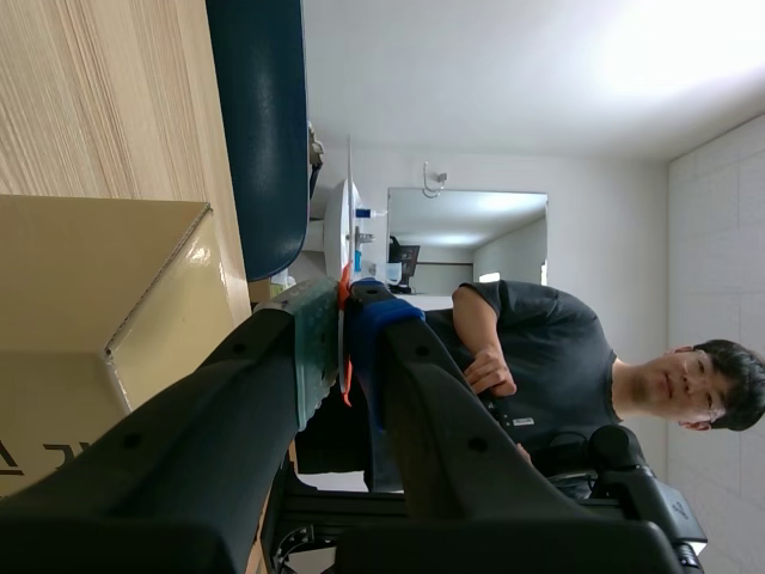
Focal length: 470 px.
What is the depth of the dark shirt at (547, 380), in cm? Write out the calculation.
Physical span ≈ 36.0 cm
Opposite edges: (537, 284), (554, 439)
Span in the image = √((554 − 537)² + (439 − 284)²) = 156 px
Distance from the camera = focal length × physical span / span in the image = 470 × 36.0 / 156 = 108.5 cm
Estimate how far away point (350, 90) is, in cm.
200.1
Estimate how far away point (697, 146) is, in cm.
239.9
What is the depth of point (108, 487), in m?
0.055
